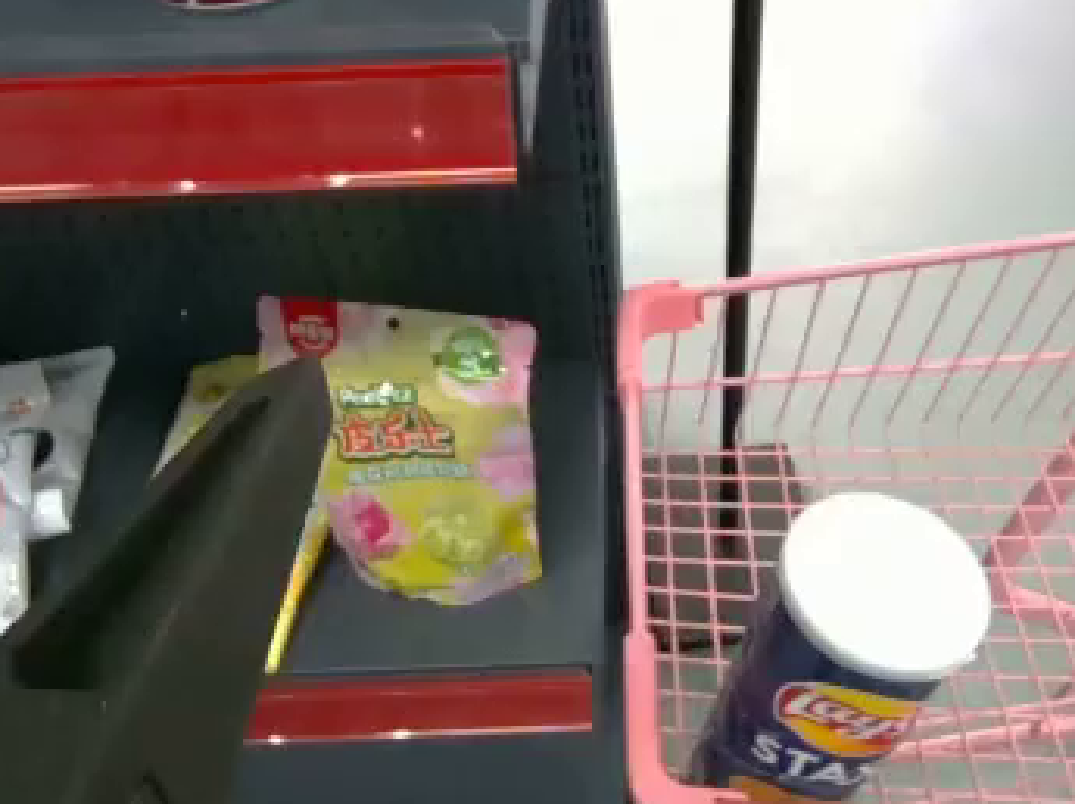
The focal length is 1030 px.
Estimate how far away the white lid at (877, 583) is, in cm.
32.1
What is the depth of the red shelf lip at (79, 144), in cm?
33.8
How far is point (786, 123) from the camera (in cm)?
200.9
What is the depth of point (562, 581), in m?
0.697
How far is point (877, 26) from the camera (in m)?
2.217
